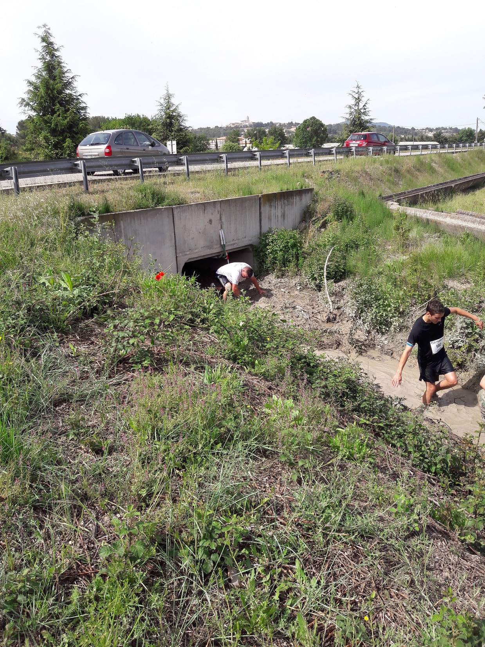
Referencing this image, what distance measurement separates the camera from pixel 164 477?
9.92 ft

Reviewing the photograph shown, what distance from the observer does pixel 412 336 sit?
645 centimetres

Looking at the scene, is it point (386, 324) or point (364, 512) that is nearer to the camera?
point (364, 512)

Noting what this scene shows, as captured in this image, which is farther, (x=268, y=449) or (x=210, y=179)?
(x=210, y=179)

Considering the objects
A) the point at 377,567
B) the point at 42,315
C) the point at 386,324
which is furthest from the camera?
the point at 386,324

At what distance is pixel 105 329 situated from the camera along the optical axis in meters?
4.55

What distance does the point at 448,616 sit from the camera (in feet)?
8.32

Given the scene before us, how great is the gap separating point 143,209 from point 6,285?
5.33m

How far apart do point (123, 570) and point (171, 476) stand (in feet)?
2.51

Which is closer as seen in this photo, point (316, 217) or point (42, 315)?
point (42, 315)

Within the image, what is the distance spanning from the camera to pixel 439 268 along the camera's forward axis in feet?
34.7

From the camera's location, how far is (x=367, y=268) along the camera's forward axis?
11.5 meters

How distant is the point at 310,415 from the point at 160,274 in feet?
11.1

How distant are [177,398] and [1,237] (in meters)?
3.98

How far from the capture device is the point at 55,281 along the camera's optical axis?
17.1 ft

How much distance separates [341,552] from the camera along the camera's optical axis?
114 inches

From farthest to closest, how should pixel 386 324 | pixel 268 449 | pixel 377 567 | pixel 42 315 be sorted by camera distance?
pixel 386 324, pixel 42 315, pixel 268 449, pixel 377 567

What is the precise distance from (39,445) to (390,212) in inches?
567

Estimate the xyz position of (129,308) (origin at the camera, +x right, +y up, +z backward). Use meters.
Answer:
(-1.37, 0.18, -5.17)

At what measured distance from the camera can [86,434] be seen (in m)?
3.37

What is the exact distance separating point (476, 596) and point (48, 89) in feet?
116

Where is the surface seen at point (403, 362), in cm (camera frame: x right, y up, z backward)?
(235, -57, -621)

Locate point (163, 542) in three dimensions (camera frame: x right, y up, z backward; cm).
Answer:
(-49, -135, -263)
